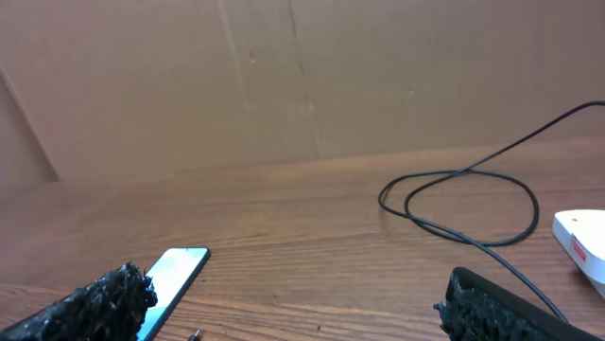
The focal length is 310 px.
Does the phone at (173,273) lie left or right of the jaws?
left
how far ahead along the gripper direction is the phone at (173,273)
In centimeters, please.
23.3 cm
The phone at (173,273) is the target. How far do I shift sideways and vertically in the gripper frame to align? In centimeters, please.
16.7 cm left; 21.7 cm down
